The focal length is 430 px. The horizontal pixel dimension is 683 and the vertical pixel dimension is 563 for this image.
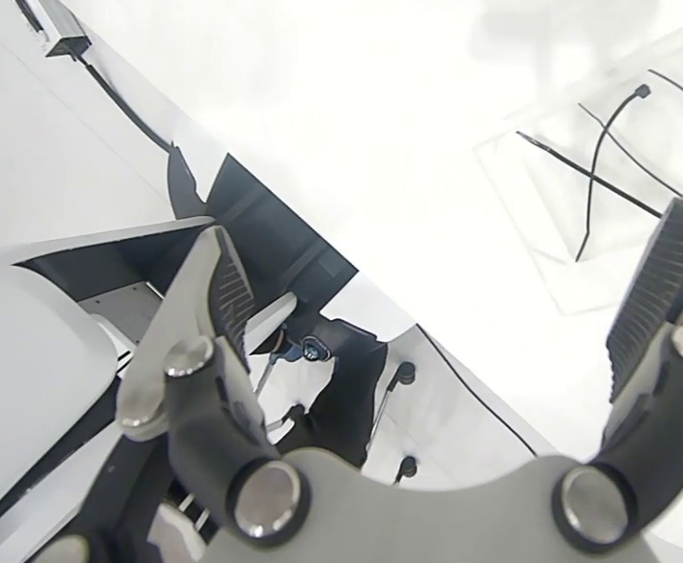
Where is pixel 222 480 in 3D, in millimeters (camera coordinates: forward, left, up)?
(75, 16, -28)

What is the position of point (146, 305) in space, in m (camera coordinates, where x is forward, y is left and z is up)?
(0.761, 0.289, -0.024)

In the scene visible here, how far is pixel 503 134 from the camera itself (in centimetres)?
19.4

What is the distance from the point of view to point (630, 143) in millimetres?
162

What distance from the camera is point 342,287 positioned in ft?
2.62

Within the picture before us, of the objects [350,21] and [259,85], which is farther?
[259,85]

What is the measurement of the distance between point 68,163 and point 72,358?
1.67 metres

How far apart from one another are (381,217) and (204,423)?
0.20 m

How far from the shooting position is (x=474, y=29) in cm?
17.2

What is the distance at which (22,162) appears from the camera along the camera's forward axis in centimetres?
197.0

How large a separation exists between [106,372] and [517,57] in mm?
406

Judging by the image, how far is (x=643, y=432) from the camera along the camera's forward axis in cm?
6.4

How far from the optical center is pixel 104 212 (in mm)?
1851

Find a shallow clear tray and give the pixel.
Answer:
[537, 217]

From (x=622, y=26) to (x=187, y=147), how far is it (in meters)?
0.82

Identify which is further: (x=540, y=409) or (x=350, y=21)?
(x=540, y=409)

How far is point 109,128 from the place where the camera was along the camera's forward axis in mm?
1528

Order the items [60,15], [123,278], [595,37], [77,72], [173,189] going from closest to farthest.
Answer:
[595,37]
[123,278]
[173,189]
[60,15]
[77,72]
